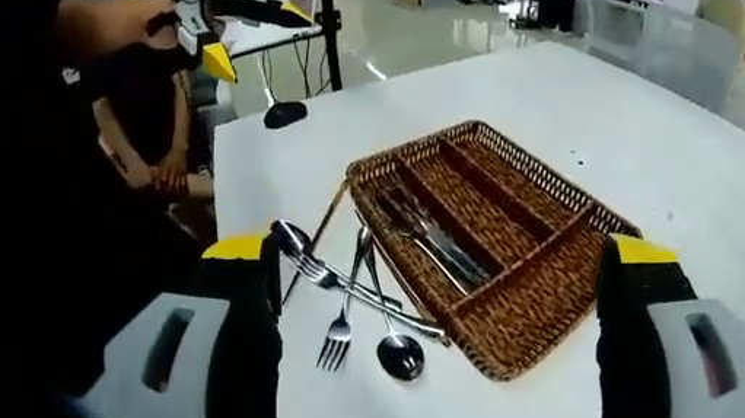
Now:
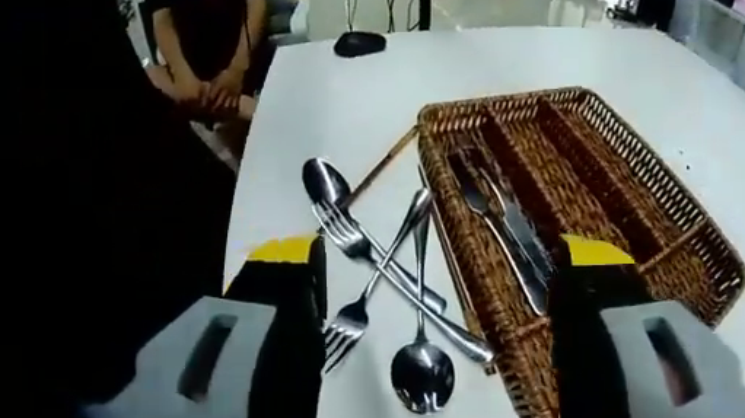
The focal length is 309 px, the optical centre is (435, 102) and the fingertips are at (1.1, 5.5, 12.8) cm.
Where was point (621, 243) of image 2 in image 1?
[525, 235]
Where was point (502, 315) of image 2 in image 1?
[437, 298]
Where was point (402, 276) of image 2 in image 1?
[365, 292]
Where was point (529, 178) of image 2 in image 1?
[437, 203]
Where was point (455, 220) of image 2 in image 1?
[390, 244]
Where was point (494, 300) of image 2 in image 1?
[429, 290]
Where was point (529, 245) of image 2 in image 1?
[451, 251]
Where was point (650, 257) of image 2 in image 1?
[545, 240]
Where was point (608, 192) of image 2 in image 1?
[505, 200]
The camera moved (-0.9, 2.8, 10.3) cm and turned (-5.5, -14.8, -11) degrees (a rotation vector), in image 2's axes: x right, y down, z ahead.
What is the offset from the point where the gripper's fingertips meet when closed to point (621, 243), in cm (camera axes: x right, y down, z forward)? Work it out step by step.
Match in image 1: (525, 235)
Lens distortion: too large to triangulate
Depth ≈ 24.5 cm
Right of the camera ≈ 18.6 cm
Down from the camera ≈ 14.2 cm
From the fingertips = (right, down, depth) − fingertips = (18.6, 14.2, 24.5) − (1.1, 5.5, 12.8) = (17.5, 8.7, 11.7) cm
Between the fingers? no
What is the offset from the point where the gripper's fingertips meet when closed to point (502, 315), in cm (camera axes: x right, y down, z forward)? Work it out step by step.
Match in image 1: (437, 298)
Lens distortion: large, but it has little effect on this depth
Corrected for the turn = (437, 298) rotated by (5.5, 14.8, 11) degrees = (482, 266)
Shift in y = 266 − 315 = -49 px
Pixels from centre = 266 − 102 = 164 px
Depth = (focal length × move down − pixels from centre × move ahead) / shift = (309 × 2.8 − 164 × 10.3) / (-49) = (865.2 − 1689.2) / (-49) = -824 / (-49) = 16.8 cm
Right of the camera ≈ 4.4 cm
Down from the camera ≈ 14.3 cm
From the fingertips = (right, down, depth) − fingertips = (4.4, 14.3, 16.8) − (1.1, 5.5, 12.8) = (3.3, 8.8, 4.0) cm
Between the fingers? no
